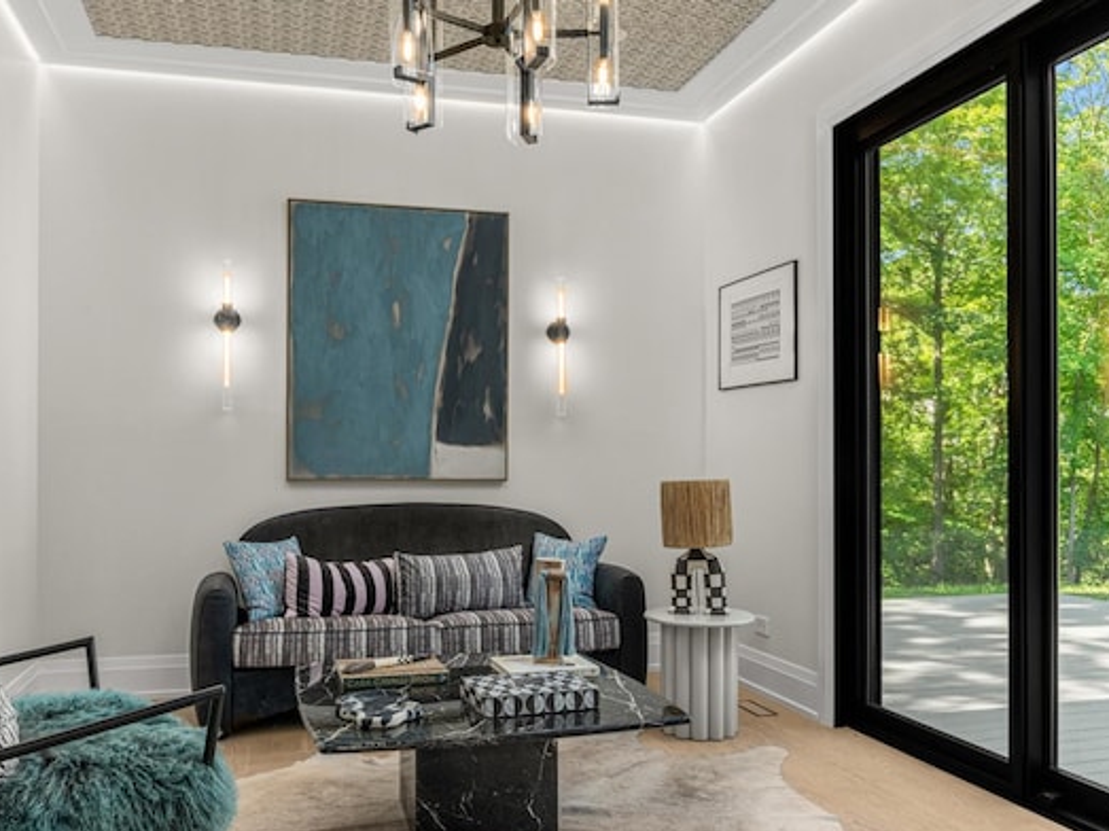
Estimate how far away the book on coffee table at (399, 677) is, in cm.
297.5
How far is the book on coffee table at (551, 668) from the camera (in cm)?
313.2
